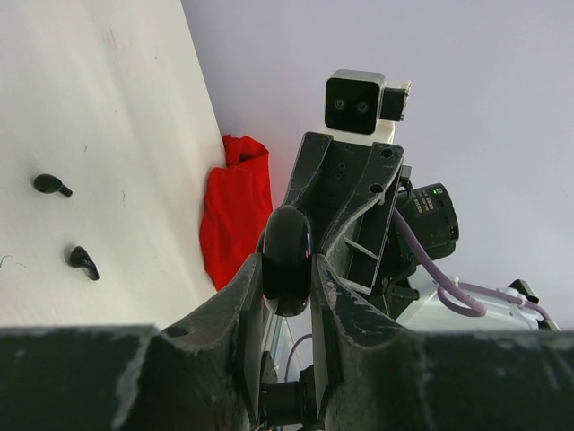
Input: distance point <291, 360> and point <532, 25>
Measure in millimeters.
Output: 855
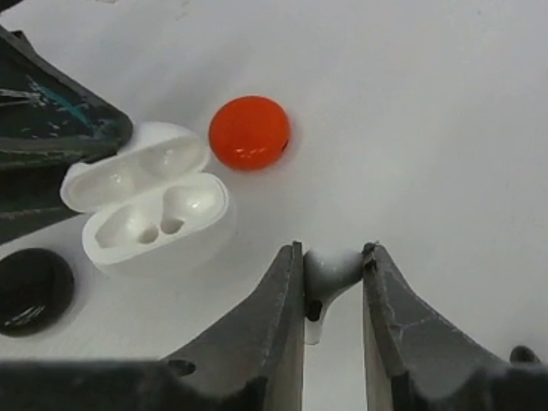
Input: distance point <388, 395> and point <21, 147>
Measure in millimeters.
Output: 148
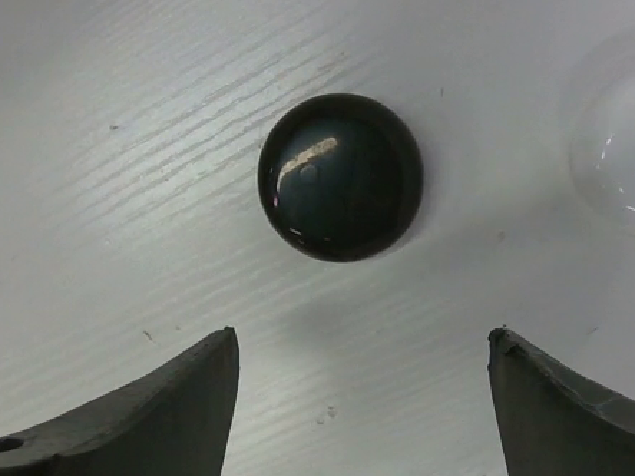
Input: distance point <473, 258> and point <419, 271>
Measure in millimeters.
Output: 18
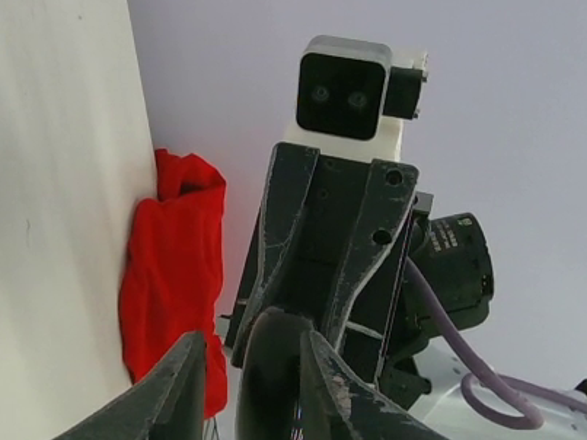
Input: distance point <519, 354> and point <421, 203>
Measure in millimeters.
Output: 634
